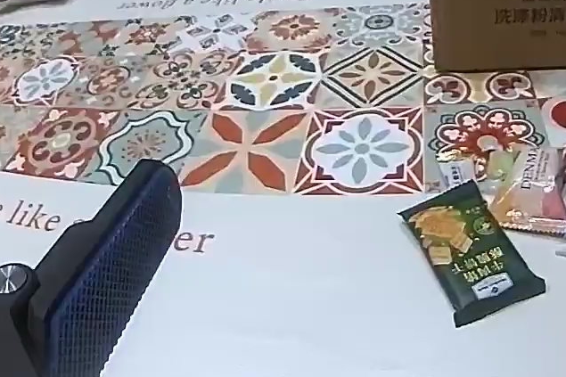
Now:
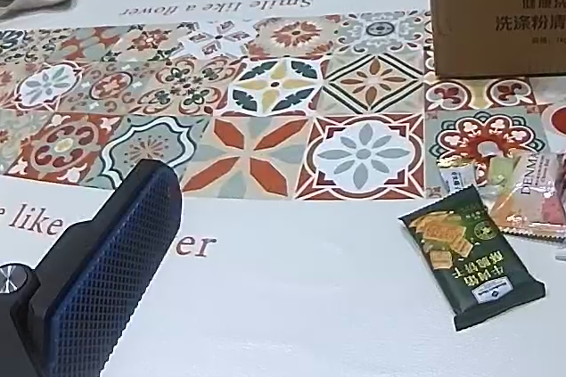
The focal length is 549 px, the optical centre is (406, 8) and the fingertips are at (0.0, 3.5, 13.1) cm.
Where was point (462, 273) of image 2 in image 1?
[462, 268]
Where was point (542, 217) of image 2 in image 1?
[542, 212]
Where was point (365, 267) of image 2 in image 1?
[363, 262]
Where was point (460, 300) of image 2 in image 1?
[459, 296]
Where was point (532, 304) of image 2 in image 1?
[532, 300]
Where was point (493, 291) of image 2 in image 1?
[493, 287]
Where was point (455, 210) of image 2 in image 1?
[455, 205]
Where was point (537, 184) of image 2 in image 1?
[536, 178]
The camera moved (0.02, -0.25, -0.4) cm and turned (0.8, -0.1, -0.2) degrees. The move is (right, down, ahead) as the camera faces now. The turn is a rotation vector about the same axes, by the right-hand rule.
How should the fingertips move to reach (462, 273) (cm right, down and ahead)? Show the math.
In image 1: (462, 268)
Lens distortion: too large to triangulate
Depth by eye ≈ 27.6 cm
Right of the camera ≈ 3.1 cm
Down from the camera ≈ 14.6 cm
From the fingertips = (right, down, depth) - fingertips = (3.1, 14.6, 27.6) - (0.0, 3.5, 13.1) = (3.1, 11.1, 14.5) cm
Would closing now pinch that exact spot? no
